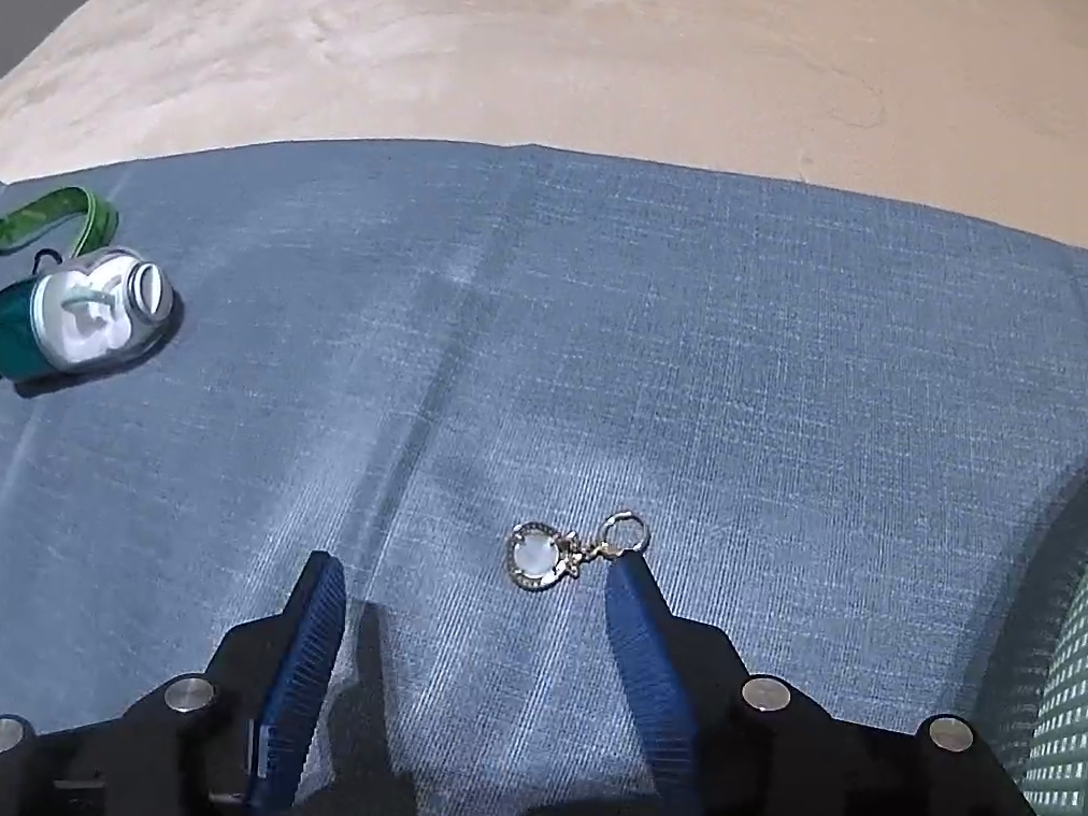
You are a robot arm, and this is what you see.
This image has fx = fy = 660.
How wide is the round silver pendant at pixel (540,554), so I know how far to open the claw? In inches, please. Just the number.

0.6

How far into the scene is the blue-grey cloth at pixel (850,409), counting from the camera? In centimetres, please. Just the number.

13.7

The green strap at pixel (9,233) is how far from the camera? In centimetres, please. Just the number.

26.6

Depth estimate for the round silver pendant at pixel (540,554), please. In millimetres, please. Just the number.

135

